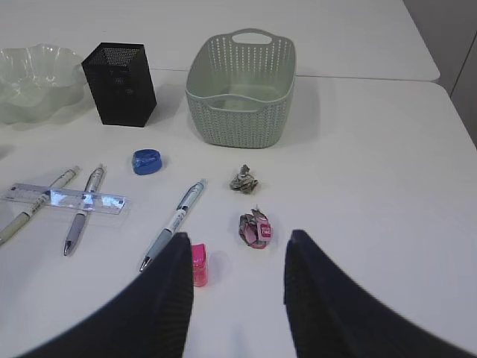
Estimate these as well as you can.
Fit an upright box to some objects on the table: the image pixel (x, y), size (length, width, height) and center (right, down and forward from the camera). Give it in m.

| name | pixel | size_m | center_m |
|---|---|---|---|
| crumpled pink wrapper | [255, 229] | [0.040, 0.031, 0.030] | [0.019, 0.060, 0.424] |
| crumpled gray paper | [244, 182] | [0.036, 0.031, 0.018] | [0.011, 0.003, 0.490] |

